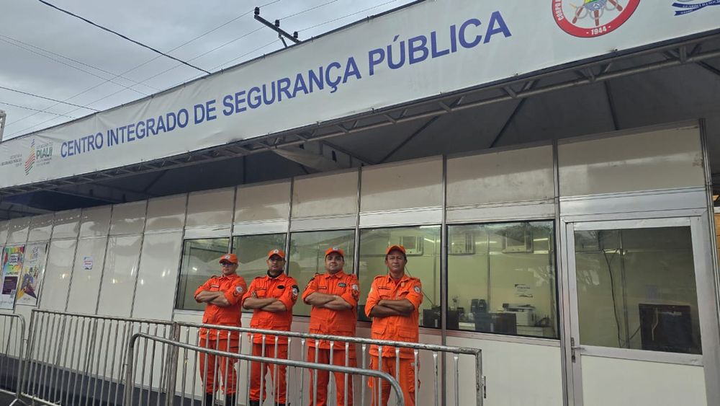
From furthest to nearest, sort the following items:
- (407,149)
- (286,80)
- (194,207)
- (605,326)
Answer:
1. (194,207)
2. (407,149)
3. (286,80)
4. (605,326)

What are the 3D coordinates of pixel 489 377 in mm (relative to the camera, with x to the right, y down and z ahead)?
(1187, 1601, 4105)

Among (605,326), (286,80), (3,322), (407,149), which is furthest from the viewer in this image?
(3,322)

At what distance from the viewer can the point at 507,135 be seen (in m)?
5.41

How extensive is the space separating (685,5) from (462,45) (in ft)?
4.53

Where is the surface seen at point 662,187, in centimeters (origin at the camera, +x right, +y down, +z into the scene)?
(247, -12, 364)

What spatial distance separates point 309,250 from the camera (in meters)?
5.67

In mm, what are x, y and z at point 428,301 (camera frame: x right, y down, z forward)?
(720, 1033, 4680)

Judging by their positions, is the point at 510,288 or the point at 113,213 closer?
the point at 510,288

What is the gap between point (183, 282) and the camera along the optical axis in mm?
6793

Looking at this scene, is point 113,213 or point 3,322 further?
point 3,322

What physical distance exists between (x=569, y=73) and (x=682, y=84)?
163 cm

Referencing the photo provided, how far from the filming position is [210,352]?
338 cm

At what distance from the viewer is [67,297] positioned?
28.3 feet

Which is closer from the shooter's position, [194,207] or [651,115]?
[651,115]

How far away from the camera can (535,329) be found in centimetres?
401

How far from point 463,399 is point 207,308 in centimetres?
318

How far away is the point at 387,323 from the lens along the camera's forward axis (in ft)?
13.6

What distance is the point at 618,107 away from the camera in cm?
475

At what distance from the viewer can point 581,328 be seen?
3.79 m

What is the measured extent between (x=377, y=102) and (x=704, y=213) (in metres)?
2.72

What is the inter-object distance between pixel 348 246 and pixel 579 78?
3078 millimetres

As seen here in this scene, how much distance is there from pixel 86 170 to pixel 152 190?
2878 millimetres
